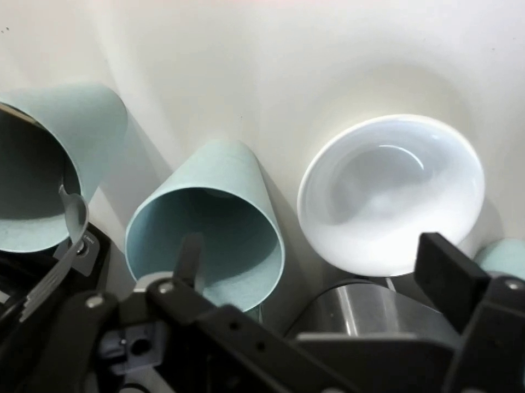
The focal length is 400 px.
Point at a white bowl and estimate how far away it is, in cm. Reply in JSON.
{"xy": [392, 183], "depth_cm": 32.5}
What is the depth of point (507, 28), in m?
0.27
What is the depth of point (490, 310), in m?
0.10
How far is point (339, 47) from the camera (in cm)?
28.4
